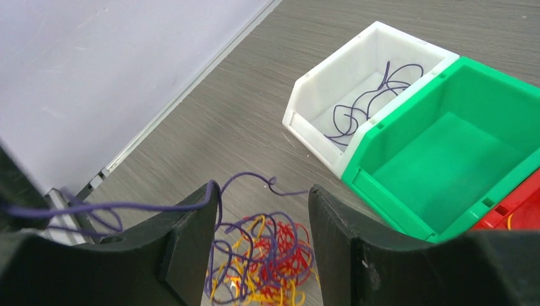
Prompt: Looking at this image, is the white bin at [348, 74] placed to the right or the left of the red plastic bin at [518, 203]?
Response: left

Prompt: With respect to the white bin at [348, 74], where is the red plastic bin at [518, 203] in depth from the camera: farther or closer?
Response: closer

Prompt: With respect to the picture, does the red plastic bin at [518, 203] head down or up to reach the white bin at [348, 74]?
Response: up

